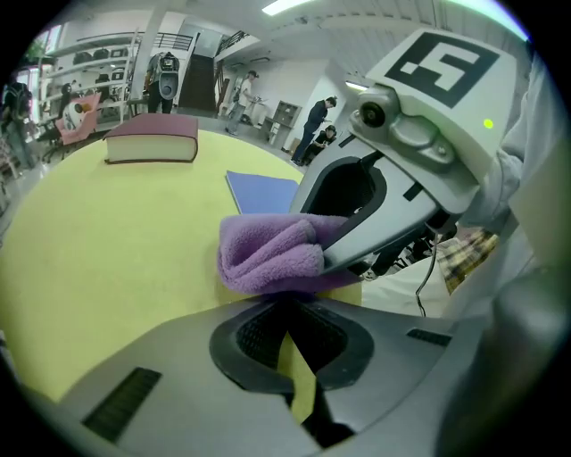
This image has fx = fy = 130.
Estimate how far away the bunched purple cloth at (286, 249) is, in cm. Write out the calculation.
Physical span: about 6.2 cm
Edges: (285, 213), (288, 291)
Apparent span = sqrt((288 - 285)^2 + (291 - 213)^2) = 78 px
Depth = focal length * physical span / apparent span = 130 * 6.2 / 78 = 10.3 cm
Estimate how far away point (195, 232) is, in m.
0.113
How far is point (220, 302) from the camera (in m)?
0.084
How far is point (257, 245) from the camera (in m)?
0.105
